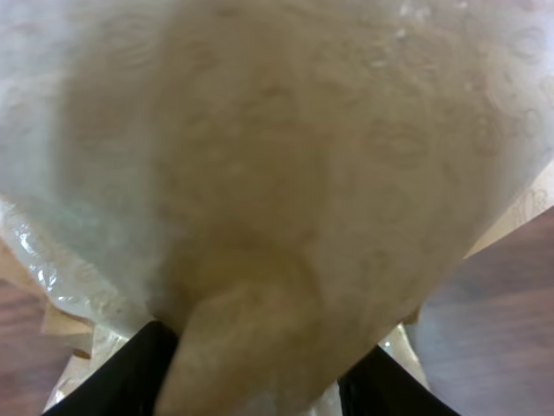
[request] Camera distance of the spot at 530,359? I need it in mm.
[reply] Around 119mm.
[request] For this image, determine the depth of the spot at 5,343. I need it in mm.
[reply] The spot at 5,343 sits about 129mm away.
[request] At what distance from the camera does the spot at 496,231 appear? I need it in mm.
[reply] Maybe 106mm.
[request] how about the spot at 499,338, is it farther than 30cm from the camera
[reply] no
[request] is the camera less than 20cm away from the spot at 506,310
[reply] yes
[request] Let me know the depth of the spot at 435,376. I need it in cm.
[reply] 12.3cm, roughly.
